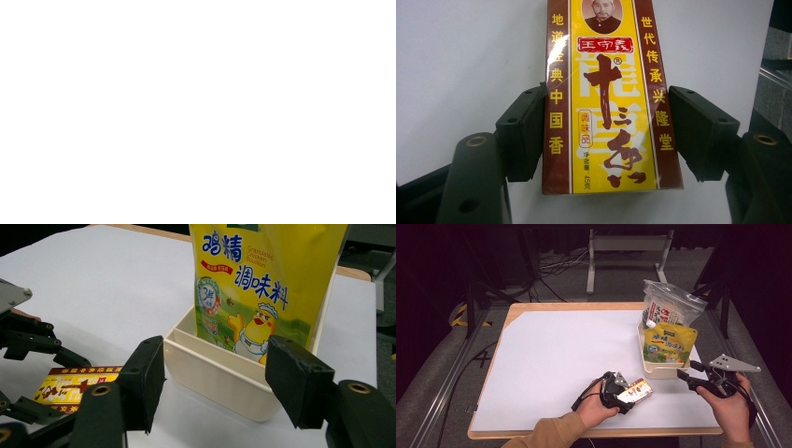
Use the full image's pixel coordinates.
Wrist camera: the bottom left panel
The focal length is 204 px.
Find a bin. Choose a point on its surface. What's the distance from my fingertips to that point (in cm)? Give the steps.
Where the fingertips would meet: pixel (214, 347), depth ≈ 11.2 cm
Bin: pixel (220, 374), depth ≈ 17.1 cm
Forward = object depth - fingertip depth = 17.1 - 11.2 = 5.9 cm
Right of the fingertips ≈ 1.0 cm
Down from the fingertips ≈ 2.6 cm
Straight-line distance = √(forward² + right² + down²) = √(5.9² + 1.0² + 2.6²) = 6.5 cm
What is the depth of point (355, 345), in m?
0.276
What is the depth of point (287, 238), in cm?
11.6
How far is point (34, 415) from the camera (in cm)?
18.4
